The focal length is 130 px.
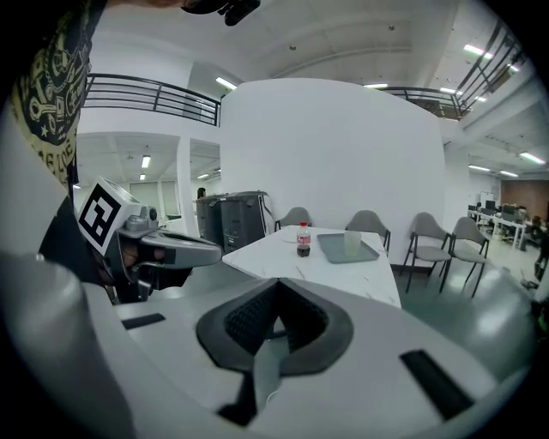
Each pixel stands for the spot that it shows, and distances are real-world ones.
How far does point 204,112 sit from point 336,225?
4014 millimetres

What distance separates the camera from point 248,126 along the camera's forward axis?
2.234 metres

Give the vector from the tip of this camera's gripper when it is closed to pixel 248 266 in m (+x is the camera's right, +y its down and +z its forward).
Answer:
(-0.114, 0.151, 0.402)

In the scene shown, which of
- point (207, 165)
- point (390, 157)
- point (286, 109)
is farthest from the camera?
point (207, 165)

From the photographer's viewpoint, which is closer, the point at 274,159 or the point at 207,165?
the point at 274,159

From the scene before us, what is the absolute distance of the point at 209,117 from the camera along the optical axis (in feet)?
8.541

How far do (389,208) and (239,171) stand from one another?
102.46 inches

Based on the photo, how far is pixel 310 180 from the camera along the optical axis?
1.769m

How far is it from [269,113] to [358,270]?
2560mm

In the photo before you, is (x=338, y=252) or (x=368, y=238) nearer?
(x=338, y=252)

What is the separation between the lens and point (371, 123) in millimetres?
1188

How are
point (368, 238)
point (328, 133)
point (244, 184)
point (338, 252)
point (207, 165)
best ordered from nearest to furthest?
1. point (338, 252)
2. point (368, 238)
3. point (328, 133)
4. point (244, 184)
5. point (207, 165)

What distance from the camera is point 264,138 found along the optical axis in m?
2.076

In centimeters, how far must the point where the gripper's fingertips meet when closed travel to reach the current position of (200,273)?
50.8

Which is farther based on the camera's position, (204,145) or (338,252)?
(204,145)

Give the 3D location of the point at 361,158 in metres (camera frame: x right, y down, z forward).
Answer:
(1.031, -0.721, 1.356)

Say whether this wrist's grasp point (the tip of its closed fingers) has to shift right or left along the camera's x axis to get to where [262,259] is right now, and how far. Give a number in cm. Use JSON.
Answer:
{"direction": "left", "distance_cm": 6.4}

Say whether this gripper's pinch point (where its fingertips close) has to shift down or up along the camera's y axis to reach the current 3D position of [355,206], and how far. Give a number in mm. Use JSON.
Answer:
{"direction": "up", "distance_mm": 186}

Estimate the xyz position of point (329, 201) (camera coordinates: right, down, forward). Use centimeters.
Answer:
(70.3, -21.1, 167.4)

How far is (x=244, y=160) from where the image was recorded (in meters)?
2.403

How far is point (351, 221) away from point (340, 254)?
113.5 cm

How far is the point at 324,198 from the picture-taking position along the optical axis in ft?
5.596

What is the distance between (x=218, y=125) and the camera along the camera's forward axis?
2.757 meters

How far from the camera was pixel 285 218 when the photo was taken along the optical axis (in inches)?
77.79

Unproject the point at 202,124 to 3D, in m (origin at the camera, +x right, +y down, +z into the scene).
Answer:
(-1.713, -2.085, 2.327)

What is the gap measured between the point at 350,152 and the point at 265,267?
1.675 m

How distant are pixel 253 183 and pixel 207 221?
1.081 metres
